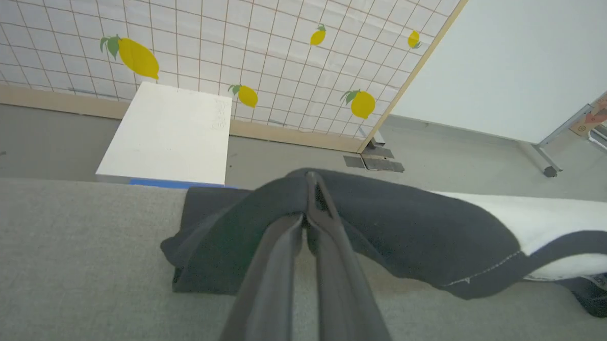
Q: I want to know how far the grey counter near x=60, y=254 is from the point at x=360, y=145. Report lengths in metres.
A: 0.843 meters
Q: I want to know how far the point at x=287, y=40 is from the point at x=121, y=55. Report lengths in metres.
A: 0.385 meters
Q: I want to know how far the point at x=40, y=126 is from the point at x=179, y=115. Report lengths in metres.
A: 0.392 meters
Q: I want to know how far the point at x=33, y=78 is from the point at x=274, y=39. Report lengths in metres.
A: 0.590 meters
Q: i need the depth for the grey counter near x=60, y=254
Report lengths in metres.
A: 0.164 meters
